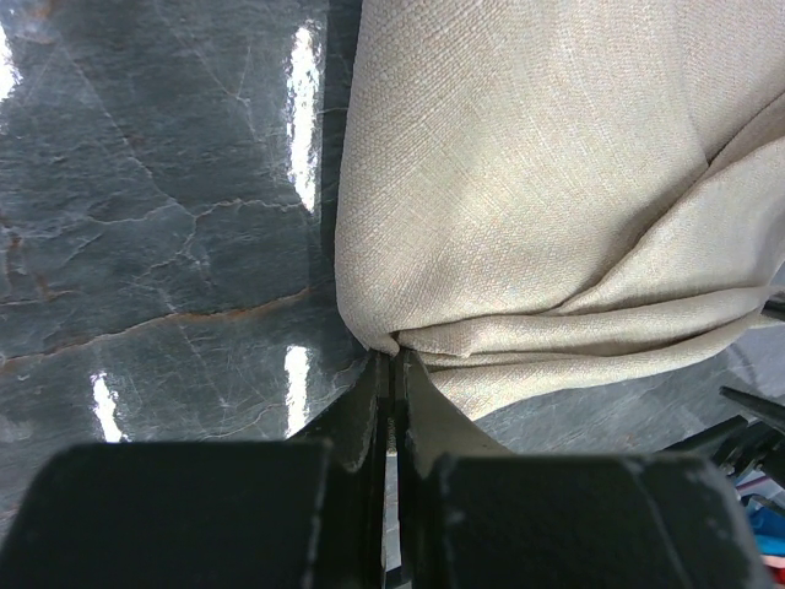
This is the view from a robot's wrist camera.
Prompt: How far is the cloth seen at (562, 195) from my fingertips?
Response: 7.2 cm

